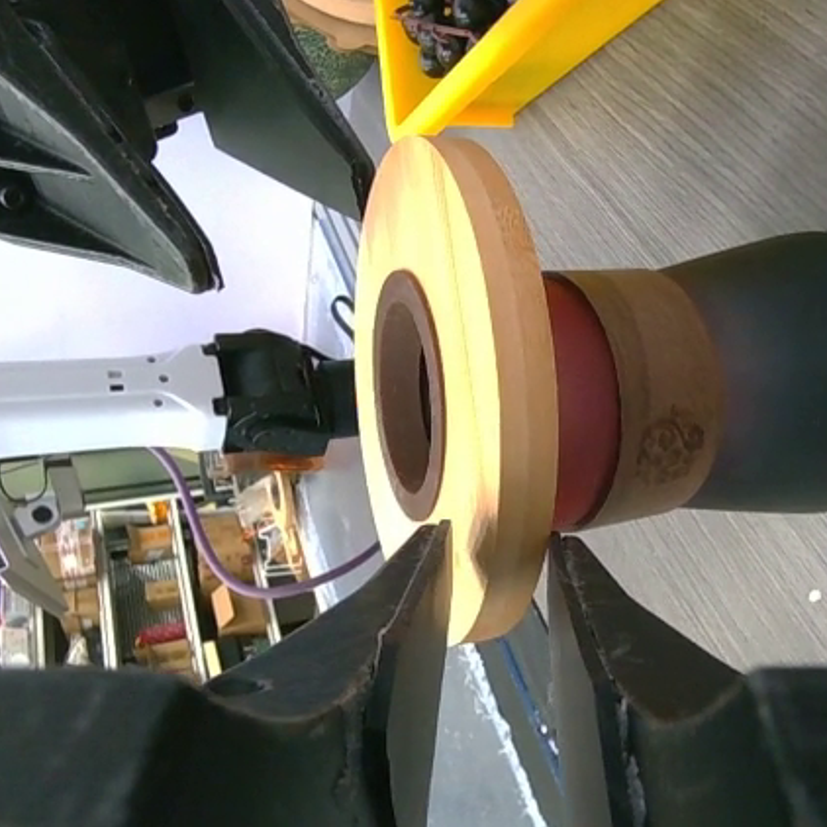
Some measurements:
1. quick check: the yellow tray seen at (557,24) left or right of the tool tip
Pretty sure it's right.
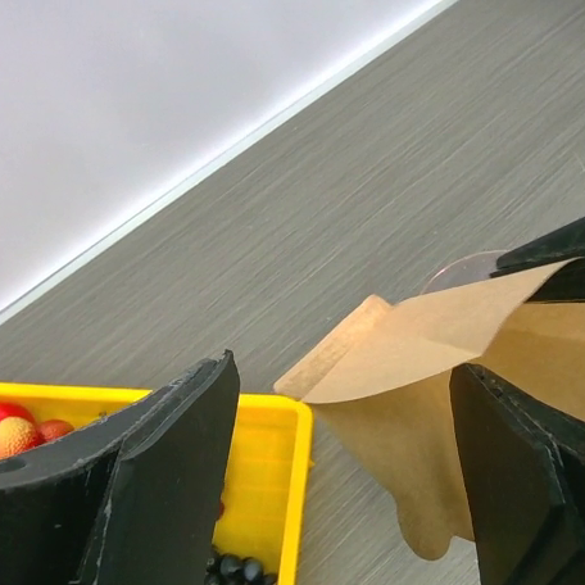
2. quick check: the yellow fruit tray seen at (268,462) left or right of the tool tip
Pretty sure it's left.
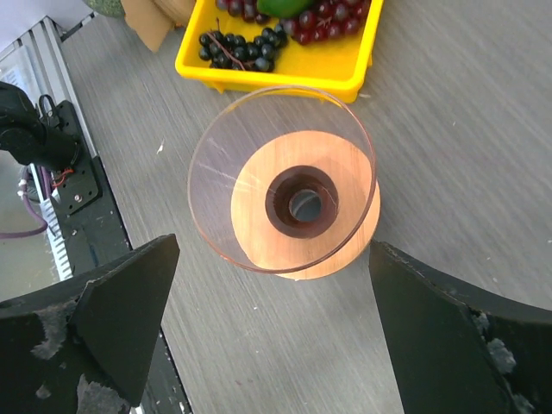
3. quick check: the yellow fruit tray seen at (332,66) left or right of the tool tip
Pretty sure it's right.
